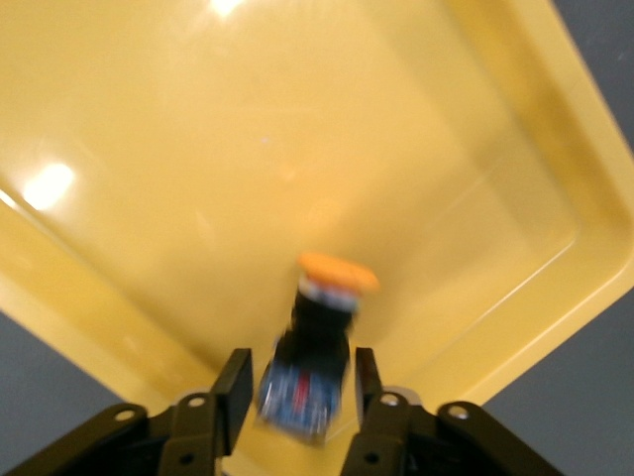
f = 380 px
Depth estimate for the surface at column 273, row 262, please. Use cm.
20.5
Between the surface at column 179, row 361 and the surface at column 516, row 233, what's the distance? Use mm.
200
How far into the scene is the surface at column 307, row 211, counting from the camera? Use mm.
199
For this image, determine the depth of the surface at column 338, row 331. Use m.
0.149
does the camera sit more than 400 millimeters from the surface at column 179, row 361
no
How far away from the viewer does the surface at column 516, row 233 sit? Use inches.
8.6
